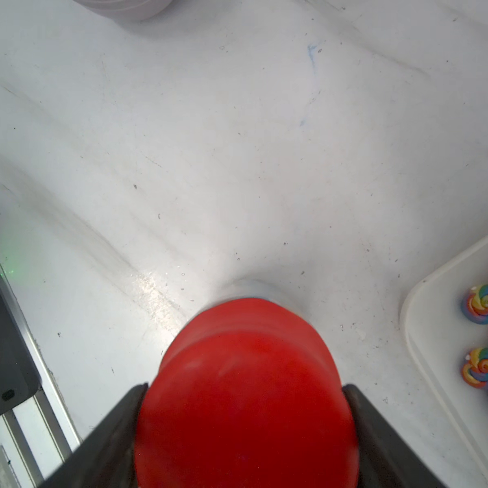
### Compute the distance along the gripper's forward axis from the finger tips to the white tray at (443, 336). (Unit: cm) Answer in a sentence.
It's 8.5 cm.

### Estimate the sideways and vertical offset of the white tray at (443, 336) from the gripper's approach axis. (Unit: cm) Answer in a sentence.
Go 14.1 cm right and 5.3 cm down.

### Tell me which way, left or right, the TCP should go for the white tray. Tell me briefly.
Easy: right.

